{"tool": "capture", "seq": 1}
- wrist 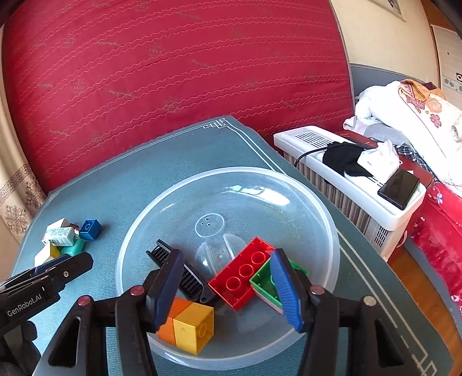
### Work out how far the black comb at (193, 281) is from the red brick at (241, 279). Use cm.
roughly 4.6 centimeters

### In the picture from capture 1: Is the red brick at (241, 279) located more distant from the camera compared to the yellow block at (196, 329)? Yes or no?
yes

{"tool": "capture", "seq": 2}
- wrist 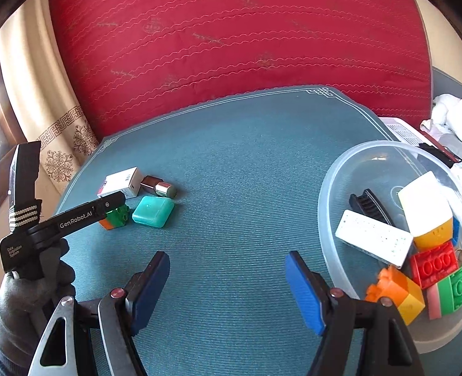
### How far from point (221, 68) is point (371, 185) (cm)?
roughly 54.2 centimeters

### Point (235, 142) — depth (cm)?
roughly 30.6 centimeters

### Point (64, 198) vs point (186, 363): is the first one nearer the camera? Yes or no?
no

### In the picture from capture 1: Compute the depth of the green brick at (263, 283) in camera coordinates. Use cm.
roughly 13.2 centimeters

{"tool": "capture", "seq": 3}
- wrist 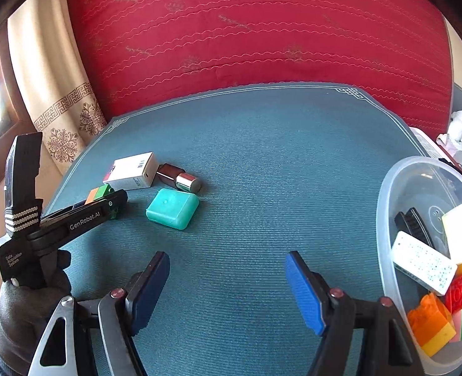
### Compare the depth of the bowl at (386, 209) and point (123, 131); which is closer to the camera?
the bowl at (386, 209)

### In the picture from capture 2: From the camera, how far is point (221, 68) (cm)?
roughly 51.9 centimeters

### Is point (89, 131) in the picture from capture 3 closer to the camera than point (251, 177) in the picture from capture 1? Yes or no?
no

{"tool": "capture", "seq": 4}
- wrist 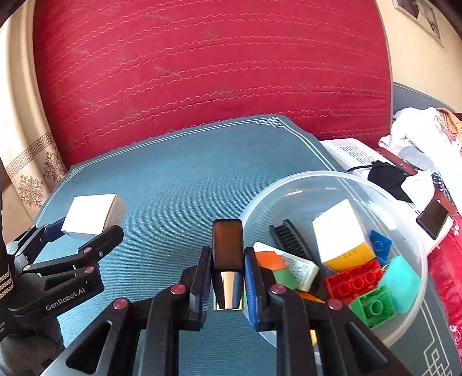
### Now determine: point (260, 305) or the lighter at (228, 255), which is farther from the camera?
the lighter at (228, 255)

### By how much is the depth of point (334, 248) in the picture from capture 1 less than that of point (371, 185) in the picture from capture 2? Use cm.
3.5 centimeters

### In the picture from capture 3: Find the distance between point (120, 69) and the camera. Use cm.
roughly 47.6 centimeters

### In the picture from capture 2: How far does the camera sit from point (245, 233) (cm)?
roughly 18.0 centimeters

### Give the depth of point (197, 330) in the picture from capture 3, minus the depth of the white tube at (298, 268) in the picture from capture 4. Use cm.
-2.8 centimeters

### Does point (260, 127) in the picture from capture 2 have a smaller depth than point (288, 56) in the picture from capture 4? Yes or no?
yes

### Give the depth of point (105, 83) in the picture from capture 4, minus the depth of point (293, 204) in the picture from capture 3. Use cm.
31.4 centimeters

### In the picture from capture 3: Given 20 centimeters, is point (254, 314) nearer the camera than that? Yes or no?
yes

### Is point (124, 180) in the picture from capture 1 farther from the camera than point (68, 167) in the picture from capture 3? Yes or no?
no

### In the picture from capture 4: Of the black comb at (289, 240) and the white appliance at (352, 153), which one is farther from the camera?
the white appliance

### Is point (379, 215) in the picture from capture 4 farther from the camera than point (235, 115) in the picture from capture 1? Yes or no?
no

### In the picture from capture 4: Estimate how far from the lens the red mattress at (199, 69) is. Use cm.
roughly 54.0 centimeters

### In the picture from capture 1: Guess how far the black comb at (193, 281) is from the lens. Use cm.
roughly 15.8 centimeters

